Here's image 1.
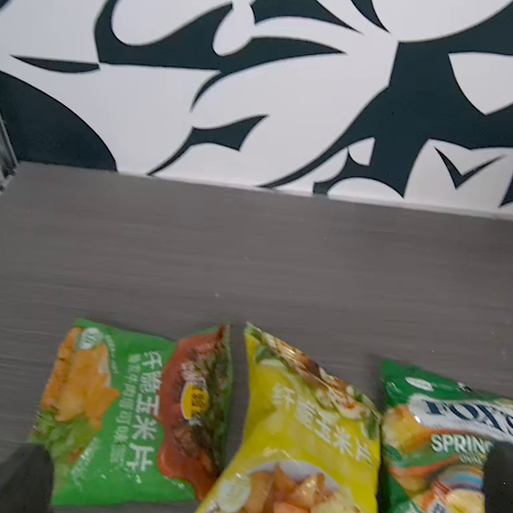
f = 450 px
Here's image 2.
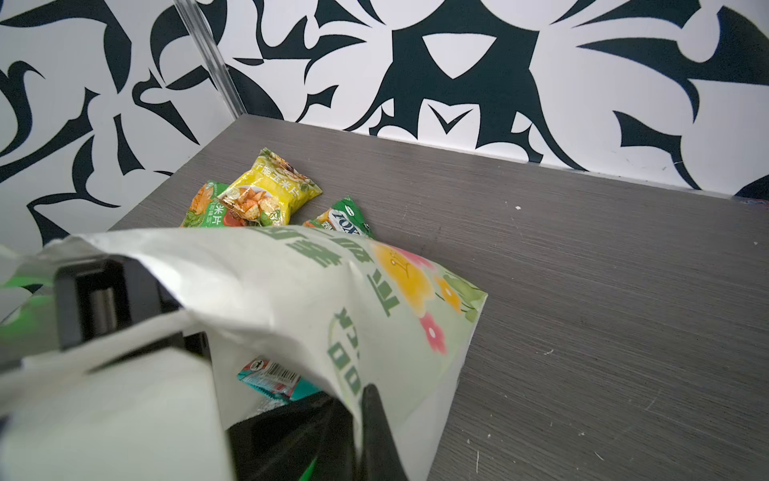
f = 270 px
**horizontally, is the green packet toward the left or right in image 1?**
Right.

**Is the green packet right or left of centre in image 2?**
Left.

